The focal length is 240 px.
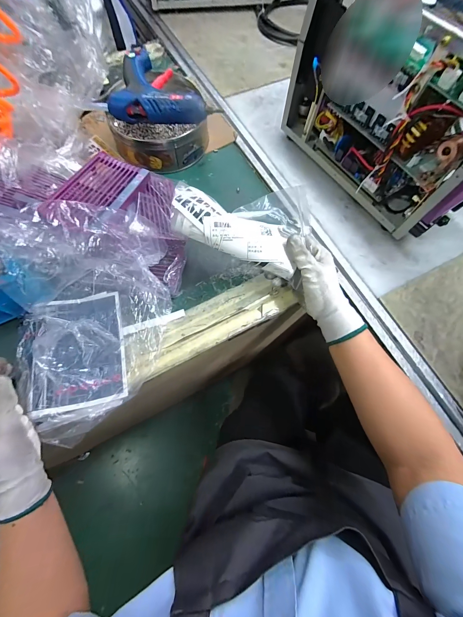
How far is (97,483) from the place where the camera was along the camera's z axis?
0.959 metres

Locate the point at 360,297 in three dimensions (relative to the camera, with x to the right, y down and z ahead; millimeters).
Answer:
(221, -18, 415)

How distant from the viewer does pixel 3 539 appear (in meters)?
0.264

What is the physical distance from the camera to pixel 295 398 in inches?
21.92

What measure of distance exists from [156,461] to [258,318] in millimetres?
919

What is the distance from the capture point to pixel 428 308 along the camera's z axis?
41.1cm

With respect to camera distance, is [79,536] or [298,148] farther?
[79,536]

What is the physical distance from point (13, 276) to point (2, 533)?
288mm

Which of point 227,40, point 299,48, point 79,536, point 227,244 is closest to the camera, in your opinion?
point 227,244

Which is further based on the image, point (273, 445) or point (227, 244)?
point (273, 445)

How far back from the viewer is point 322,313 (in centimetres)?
34.1

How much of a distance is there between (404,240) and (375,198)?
0.303ft

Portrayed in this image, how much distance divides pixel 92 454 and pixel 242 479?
83.1 centimetres

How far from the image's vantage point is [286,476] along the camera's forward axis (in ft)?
1.513

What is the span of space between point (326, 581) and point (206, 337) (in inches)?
10.82

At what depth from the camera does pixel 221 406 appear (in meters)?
1.031

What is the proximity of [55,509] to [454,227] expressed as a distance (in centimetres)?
78.6

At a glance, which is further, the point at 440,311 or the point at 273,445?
the point at 273,445

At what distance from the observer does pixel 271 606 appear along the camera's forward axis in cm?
19.7

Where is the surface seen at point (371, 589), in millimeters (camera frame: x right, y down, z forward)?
(112, 227, 196)

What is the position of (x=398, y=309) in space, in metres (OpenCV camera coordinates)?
(0.280, 0.002, 0.409)

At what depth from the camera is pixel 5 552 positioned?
264 millimetres

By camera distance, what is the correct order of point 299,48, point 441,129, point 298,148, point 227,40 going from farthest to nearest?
point 227,40, point 298,148, point 299,48, point 441,129
